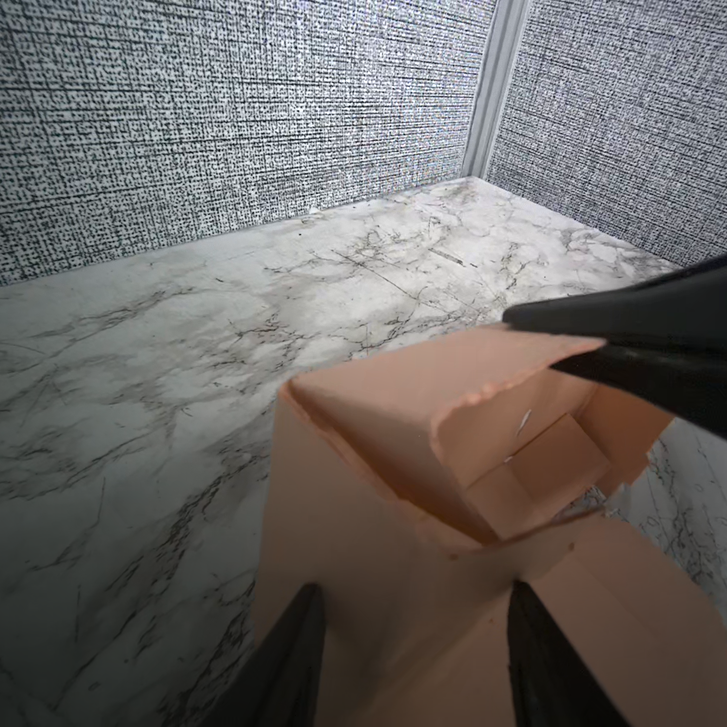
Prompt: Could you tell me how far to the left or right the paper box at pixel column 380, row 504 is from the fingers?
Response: Left 5 millimeters.

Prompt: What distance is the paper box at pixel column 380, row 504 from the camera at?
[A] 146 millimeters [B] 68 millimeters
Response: B

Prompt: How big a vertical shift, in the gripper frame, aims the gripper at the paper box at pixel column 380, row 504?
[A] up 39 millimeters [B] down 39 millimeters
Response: A

